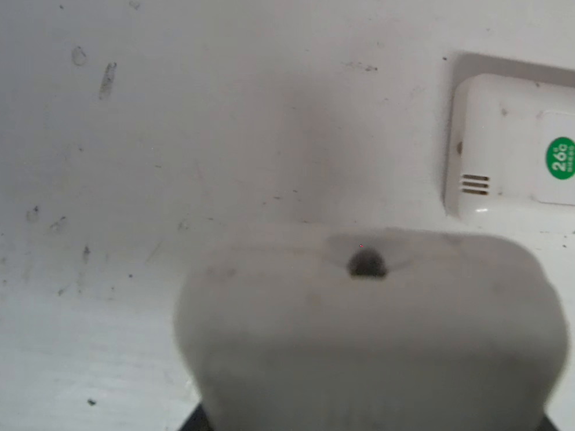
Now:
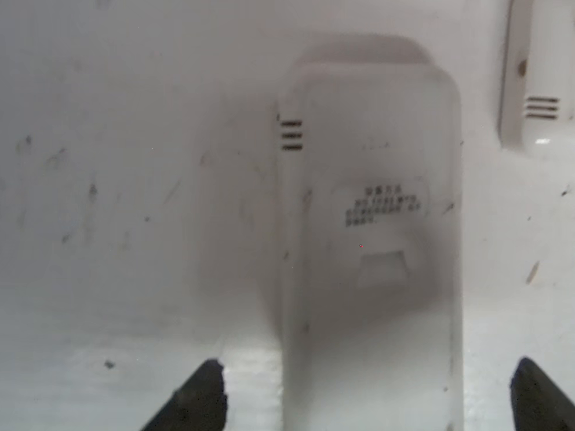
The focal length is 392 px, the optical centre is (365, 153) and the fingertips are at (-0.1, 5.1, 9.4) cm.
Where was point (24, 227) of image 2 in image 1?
[27, 282]
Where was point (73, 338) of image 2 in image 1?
[61, 378]
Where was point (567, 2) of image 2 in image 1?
[495, 95]
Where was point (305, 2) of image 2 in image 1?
[274, 93]
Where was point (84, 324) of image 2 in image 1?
[72, 366]
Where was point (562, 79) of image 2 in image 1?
[492, 161]
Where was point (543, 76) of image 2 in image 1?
[475, 158]
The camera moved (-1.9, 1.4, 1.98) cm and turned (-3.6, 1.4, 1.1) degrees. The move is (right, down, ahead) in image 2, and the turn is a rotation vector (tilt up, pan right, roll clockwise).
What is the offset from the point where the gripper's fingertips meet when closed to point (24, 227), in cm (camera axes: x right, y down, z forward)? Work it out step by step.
Match in image 1: (27, 282)
Lens distortion: small, but non-square pixels can throw off triangulation
Depth ~ 10.3 cm
Right of the camera = (x - centre x) * depth / focal length = (24 - 365) * 10.3 / 392 = -9.0 cm
Down from the camera = (y - centre y) * depth / focal length = (227 - 153) * 10.3 / 392 = 1.9 cm
Offset = (right, down, depth) - fingertips = (-9.0, 1.9, 10.3) - (-0.1, 5.1, 9.4) = (-8.9, -3.2, 0.9) cm
Would closing now pinch that exact spot? no
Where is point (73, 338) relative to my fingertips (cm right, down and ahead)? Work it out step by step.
Match in image 1: (61, 378)
Lens distortion: small, but non-square pixels can throw off triangulation
Depth ~ 10.8 cm
Right of the camera ~ -8.1 cm
Down from the camera ~ 4.8 cm
Offset = (right, down, depth) - fingertips = (-8.1, 4.8, 10.8) - (-0.1, 5.1, 9.4) = (-8.0, -0.3, 1.4) cm
Would closing now pinch that exact spot? no
